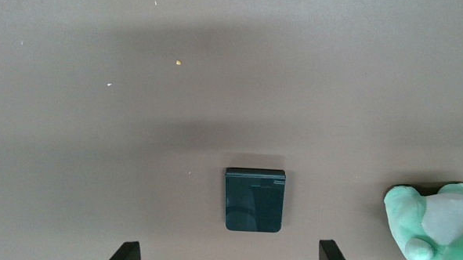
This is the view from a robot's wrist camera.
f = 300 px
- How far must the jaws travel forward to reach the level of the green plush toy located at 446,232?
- 10.8 centimetres.
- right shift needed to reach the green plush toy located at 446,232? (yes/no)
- Yes.
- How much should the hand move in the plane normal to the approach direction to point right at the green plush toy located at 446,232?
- 19.3 centimetres right, 4.2 centimetres down.
